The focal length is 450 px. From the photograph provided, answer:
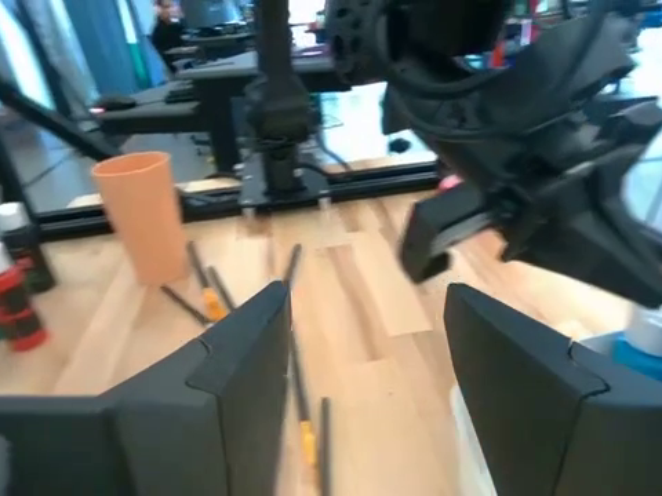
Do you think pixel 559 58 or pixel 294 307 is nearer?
pixel 559 58

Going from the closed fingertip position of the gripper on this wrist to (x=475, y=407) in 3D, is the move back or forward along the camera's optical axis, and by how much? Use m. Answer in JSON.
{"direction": "back", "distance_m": 0.020}

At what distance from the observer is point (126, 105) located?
114.4cm

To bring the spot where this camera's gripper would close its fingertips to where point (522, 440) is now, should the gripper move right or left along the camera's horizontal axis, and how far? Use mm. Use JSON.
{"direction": "right", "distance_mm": 20}

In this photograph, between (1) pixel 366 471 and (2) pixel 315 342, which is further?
(2) pixel 315 342

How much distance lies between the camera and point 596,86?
0.206 m

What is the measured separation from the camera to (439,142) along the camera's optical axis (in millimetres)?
261

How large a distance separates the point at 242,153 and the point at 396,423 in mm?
947

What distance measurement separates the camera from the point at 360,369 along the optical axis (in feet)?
1.145

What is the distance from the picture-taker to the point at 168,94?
1.151 metres

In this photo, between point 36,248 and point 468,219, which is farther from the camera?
point 36,248

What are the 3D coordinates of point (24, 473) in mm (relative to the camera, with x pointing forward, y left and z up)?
(37, 26, -19)

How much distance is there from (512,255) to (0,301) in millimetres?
411

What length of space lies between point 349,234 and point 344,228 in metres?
0.021

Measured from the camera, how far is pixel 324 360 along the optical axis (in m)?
0.362

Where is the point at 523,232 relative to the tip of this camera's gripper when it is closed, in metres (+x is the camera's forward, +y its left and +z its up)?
(0.122, -0.089, 0.027)

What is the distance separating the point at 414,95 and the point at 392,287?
220 mm

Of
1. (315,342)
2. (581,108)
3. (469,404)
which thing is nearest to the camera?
(469,404)

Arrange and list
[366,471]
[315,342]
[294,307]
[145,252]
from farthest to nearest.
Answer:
[145,252] → [294,307] → [315,342] → [366,471]

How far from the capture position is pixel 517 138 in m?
0.231

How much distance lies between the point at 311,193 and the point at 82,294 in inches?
12.16

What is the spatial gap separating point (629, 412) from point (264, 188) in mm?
623

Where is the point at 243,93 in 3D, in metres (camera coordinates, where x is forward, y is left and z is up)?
(1.052, 0.206, 0.365)

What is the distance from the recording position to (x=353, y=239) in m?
0.542

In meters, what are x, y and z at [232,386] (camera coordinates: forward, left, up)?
(0.063, 0.014, -0.020)

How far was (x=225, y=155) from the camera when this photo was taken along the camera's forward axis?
3.730ft

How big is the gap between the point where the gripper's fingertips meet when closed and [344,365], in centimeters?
25.6
